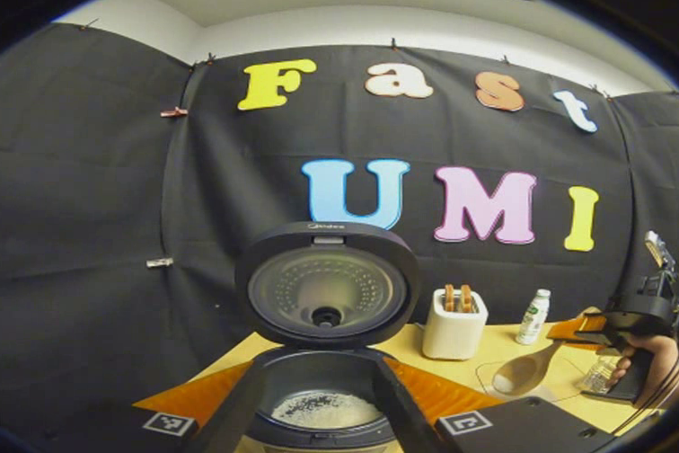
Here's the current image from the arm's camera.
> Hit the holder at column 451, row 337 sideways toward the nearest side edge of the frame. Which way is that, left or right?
right
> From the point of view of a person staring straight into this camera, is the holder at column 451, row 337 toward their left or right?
left
